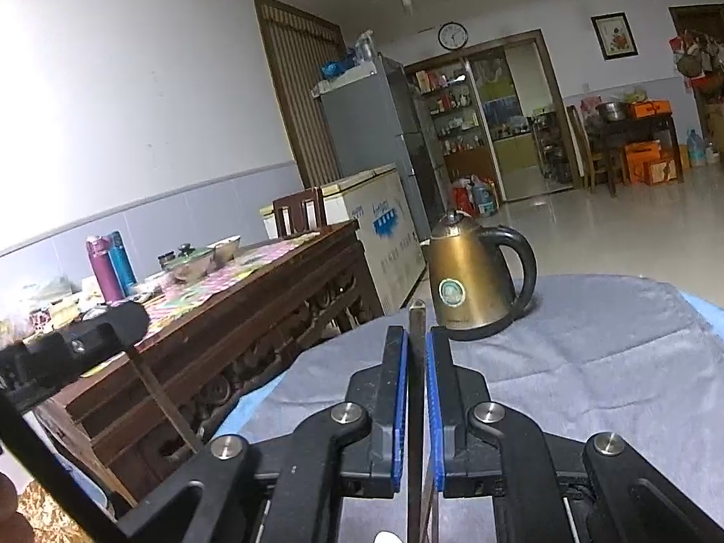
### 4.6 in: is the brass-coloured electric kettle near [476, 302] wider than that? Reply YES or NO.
YES

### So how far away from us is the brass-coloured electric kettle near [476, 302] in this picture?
roughly 67.7 cm

